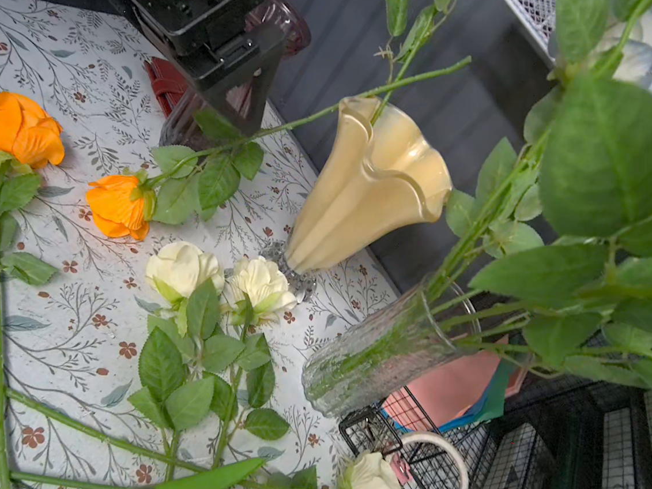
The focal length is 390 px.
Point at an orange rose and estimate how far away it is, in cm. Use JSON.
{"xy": [23, 131], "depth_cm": 36.2}
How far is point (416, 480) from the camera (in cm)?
49.2
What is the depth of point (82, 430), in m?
0.311
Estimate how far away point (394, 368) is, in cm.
37.1
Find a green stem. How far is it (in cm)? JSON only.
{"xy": [0, 175], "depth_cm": 35.2}
